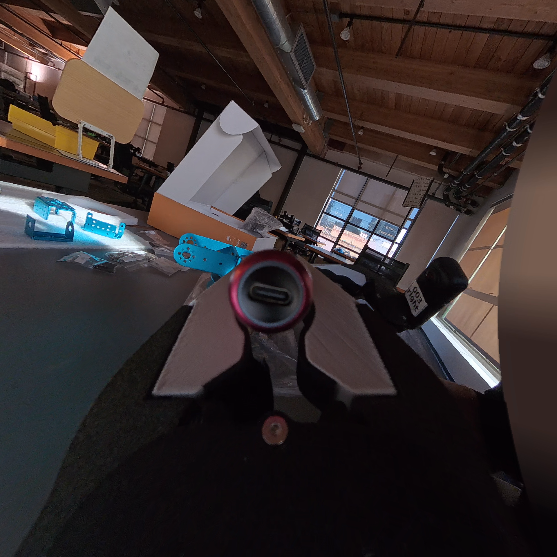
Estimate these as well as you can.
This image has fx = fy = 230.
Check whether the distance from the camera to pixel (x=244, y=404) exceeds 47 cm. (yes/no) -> No
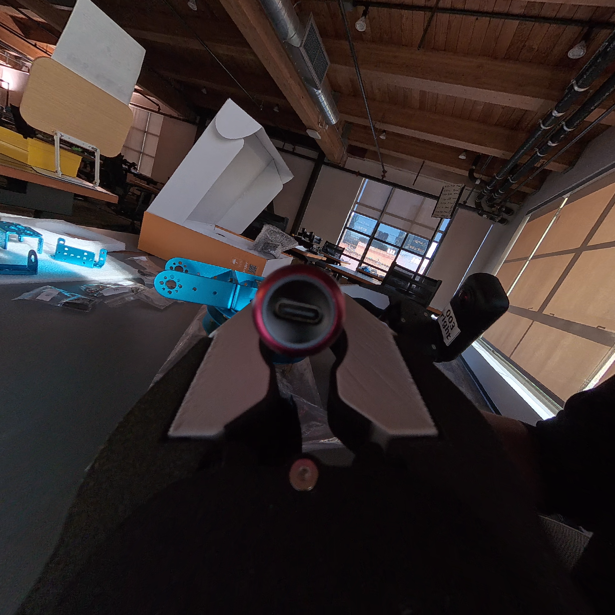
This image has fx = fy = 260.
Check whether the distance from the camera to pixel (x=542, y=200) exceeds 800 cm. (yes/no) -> No
